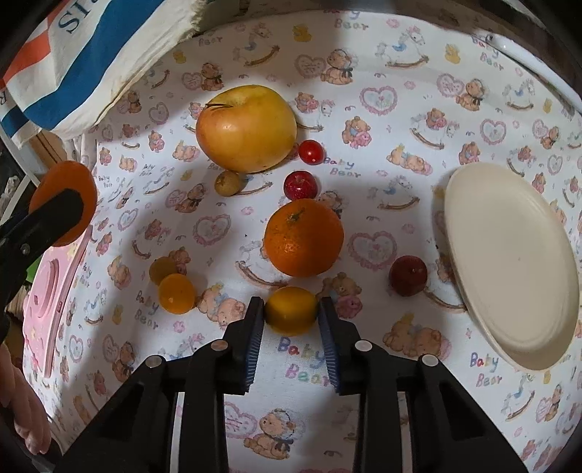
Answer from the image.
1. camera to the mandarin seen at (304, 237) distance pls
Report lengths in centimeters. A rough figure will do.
12 centimeters
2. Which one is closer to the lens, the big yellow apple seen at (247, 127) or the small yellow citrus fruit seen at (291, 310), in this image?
the small yellow citrus fruit
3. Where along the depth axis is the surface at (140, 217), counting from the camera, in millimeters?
210 millimeters
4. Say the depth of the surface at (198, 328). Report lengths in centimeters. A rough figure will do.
14 centimeters
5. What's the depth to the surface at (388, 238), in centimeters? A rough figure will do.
16 centimeters
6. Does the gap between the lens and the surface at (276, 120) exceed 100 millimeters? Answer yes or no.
yes
